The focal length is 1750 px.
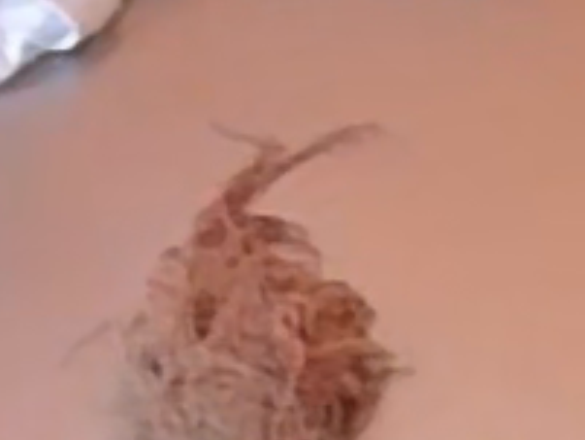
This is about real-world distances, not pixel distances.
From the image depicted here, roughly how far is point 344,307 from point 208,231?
0.312 feet

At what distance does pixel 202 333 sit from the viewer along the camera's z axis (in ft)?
2.538

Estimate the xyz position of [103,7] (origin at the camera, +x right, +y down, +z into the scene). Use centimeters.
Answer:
(-10.6, -12.0, 98.7)

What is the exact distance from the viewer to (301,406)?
75.5cm

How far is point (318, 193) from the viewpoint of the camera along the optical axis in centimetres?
100.5

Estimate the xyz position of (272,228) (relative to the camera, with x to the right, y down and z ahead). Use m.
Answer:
(-0.010, 0.004, 0.869)

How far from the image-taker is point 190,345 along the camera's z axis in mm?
765

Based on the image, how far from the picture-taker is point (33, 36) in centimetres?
95.7

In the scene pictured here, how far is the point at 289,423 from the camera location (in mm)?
752

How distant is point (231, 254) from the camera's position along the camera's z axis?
0.838m

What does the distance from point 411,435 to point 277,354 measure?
57.7cm

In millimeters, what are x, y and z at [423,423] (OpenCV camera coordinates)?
(94, 149, 1313)

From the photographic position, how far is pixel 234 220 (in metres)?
0.860

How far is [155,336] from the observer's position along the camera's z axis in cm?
78.6
